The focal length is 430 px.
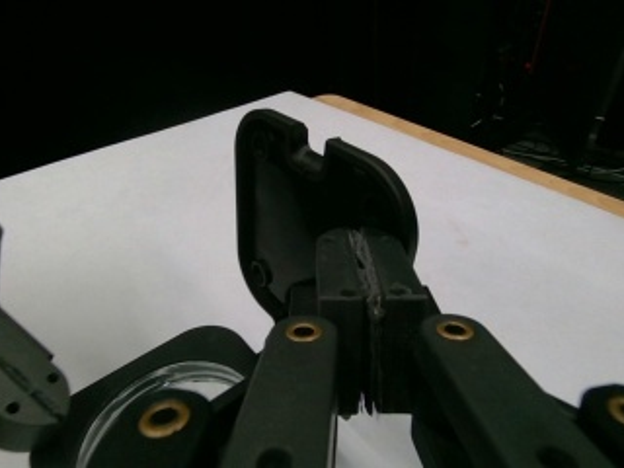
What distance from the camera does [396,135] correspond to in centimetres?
47.3

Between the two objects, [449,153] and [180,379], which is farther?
[449,153]

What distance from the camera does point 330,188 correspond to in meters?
0.124

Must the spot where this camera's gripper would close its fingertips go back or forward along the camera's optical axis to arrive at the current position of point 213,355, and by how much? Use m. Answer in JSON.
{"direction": "forward", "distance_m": 0.040}

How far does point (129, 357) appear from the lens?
24.8cm

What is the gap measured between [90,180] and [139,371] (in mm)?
314

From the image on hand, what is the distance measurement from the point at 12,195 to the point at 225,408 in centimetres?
41.9

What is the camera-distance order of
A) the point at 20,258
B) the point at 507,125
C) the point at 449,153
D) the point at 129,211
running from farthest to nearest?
the point at 507,125 > the point at 449,153 > the point at 129,211 > the point at 20,258

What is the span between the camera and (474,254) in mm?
310

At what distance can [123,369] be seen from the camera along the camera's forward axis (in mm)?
150

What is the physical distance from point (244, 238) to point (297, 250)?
30 mm

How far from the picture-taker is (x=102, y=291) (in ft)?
0.955

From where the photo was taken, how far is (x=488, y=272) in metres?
0.295

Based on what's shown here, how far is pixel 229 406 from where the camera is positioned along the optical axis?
6.4 centimetres

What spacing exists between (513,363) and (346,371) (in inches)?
1.19

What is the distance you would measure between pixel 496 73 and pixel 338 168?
1.835 meters

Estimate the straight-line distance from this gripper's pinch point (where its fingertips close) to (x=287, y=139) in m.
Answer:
0.047

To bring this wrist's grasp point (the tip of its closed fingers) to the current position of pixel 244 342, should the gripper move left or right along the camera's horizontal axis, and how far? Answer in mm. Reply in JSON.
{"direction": "left", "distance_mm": 35}

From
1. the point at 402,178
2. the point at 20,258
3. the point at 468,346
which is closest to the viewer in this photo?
the point at 468,346

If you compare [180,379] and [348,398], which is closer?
[348,398]

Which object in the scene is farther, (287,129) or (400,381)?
(287,129)

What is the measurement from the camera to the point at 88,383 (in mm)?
236

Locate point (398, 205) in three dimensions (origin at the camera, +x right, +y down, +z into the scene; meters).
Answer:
(0.021, -0.007, 0.101)

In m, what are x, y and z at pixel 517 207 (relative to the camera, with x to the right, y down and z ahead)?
(0.174, -0.022, 0.355)

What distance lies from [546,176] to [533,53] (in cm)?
165.7

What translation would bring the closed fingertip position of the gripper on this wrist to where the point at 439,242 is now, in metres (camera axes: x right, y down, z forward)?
(0.087, 0.000, 0.209)

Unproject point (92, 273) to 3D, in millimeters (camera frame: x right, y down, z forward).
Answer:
(-157, 29, 305)
